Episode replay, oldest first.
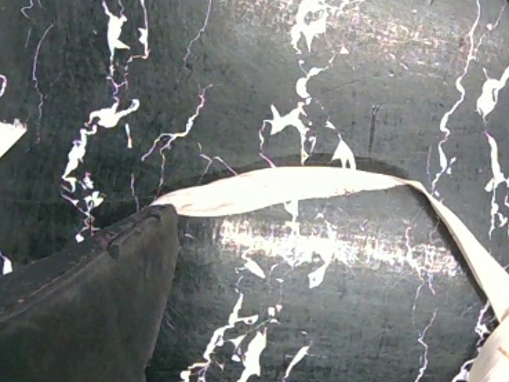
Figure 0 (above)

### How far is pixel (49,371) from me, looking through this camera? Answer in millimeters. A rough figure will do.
98

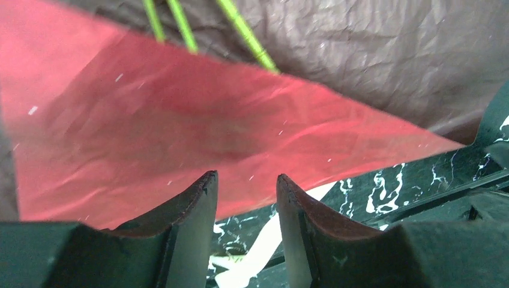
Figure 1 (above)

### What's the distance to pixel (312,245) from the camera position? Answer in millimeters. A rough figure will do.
64

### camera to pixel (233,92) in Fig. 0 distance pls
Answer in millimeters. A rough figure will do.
295

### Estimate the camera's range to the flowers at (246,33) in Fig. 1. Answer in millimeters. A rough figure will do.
155

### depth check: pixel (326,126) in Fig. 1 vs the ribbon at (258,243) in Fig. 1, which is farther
ribbon at (258,243) in Fig. 1

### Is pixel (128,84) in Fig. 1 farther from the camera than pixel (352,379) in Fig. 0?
no

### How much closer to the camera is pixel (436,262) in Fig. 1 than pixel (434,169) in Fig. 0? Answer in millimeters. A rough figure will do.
281

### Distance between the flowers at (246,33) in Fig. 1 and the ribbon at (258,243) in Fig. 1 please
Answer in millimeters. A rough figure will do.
198

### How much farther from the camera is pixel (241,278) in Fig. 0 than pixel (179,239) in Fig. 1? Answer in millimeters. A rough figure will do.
242

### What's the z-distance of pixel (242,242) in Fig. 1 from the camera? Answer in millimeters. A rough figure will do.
271

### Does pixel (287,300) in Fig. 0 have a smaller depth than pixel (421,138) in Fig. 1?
no

